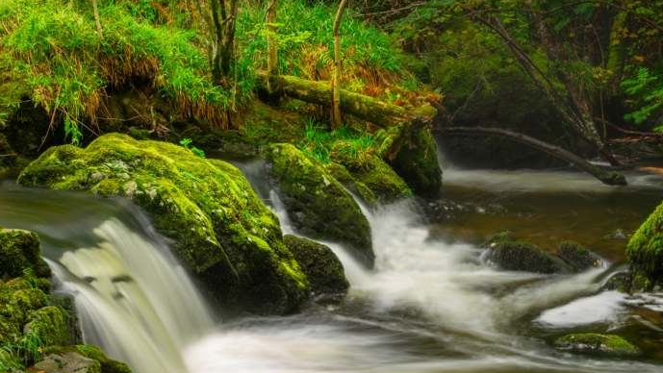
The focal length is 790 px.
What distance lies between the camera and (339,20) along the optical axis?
12021 mm

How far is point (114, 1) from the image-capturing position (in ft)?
40.8

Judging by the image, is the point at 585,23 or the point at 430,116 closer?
the point at 430,116

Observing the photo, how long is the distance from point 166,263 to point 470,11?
22.6 ft

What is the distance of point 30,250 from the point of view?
5.24 m

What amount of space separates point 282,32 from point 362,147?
227 centimetres

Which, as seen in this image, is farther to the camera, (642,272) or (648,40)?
(648,40)

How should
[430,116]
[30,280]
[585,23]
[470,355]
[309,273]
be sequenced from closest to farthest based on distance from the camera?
[30,280] → [470,355] → [309,273] → [430,116] → [585,23]

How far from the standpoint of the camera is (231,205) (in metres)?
7.80

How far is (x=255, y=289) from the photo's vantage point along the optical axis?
24.4 feet

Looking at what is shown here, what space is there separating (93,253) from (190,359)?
3.63ft

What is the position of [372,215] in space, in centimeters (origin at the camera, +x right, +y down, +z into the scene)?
(56, 40, 1056)

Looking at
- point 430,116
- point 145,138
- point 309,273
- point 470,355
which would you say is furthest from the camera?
point 430,116

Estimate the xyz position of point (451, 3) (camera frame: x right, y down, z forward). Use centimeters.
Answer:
(174, -262, 1134)

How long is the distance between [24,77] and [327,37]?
16.0 ft

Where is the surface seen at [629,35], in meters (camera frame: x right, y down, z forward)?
(4.70, -2.38, 12.27)

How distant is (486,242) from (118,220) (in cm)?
497

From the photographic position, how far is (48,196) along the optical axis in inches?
292

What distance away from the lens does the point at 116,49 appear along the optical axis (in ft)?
33.8

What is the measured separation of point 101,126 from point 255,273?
149 inches

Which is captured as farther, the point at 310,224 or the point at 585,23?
the point at 585,23

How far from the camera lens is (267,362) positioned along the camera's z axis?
6221 millimetres

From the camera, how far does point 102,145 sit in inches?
321
